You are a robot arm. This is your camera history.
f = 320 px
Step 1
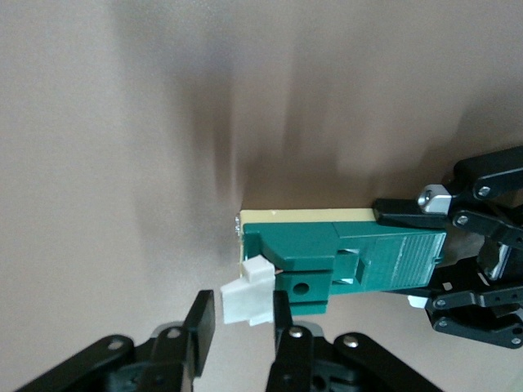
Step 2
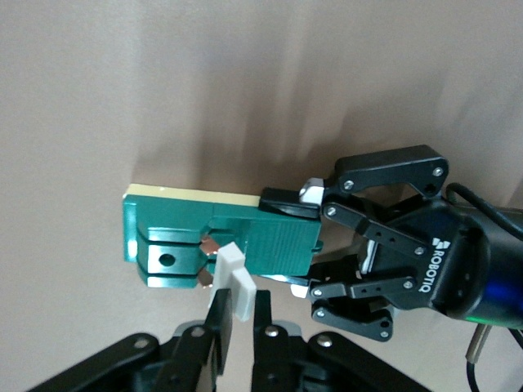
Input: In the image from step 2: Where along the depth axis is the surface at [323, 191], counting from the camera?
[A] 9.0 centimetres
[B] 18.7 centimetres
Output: [B]
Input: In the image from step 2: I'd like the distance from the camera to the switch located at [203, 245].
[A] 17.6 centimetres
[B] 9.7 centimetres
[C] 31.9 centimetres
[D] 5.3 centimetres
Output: [A]
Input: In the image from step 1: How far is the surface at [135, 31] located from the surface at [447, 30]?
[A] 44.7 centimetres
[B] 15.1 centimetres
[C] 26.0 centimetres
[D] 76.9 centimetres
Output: [B]
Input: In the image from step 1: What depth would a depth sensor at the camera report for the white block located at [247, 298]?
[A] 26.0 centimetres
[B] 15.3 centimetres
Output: [B]
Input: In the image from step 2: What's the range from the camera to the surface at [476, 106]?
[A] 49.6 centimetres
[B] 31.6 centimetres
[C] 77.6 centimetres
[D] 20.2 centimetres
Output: [D]
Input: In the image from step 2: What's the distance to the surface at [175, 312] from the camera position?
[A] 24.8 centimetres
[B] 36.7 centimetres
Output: [A]
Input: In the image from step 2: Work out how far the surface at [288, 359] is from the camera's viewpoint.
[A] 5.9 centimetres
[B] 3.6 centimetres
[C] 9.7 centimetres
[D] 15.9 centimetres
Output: [C]
